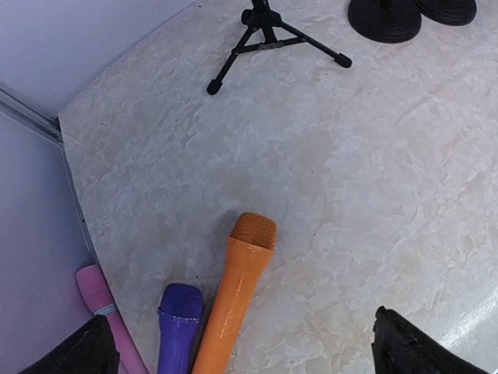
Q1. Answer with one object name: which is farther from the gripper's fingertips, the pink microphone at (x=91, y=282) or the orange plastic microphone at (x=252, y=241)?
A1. the pink microphone

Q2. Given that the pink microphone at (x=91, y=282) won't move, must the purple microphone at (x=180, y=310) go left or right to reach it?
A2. left

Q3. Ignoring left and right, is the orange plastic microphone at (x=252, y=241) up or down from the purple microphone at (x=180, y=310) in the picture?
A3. up

